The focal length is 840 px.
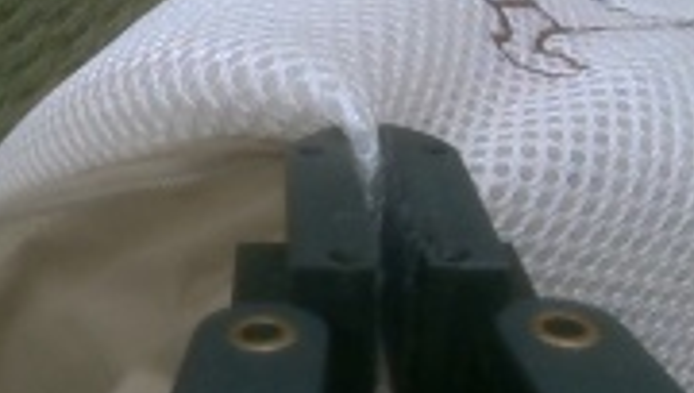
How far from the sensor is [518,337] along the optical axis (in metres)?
0.072

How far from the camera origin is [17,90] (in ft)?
1.052

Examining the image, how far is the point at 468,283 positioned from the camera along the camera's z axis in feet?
0.261

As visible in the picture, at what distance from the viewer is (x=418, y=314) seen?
81 mm

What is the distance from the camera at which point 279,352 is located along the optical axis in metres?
0.069

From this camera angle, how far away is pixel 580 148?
151 mm

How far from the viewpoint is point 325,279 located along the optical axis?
0.079 meters

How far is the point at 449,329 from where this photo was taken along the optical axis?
81 mm

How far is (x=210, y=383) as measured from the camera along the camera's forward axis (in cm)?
6.5
